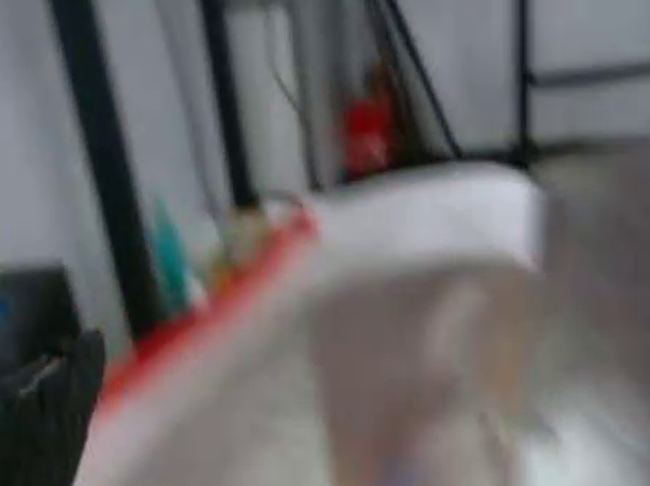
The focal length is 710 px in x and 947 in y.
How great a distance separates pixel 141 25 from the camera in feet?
3.809

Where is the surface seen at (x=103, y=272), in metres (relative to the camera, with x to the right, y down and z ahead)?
(-0.314, 0.034, 1.013)

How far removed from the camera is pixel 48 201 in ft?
2.944

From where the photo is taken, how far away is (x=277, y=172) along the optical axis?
1939 millimetres

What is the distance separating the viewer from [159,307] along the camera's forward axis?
948 mm

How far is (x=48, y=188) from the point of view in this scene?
35.38 inches

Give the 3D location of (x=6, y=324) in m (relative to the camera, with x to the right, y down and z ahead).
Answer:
(-0.310, 0.061, 0.692)

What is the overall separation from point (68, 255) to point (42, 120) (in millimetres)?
131

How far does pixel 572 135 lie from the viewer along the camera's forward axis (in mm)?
2946

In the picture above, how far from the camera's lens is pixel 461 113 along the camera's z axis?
3.127 m

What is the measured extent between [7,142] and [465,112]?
252.3 centimetres

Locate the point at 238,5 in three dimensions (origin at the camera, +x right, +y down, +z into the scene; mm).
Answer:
(-208, -427, 1774)

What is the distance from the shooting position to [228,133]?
143.5 centimetres

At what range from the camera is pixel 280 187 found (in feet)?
6.384

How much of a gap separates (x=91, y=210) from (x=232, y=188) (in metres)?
0.492

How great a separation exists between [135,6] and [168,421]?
0.973 m
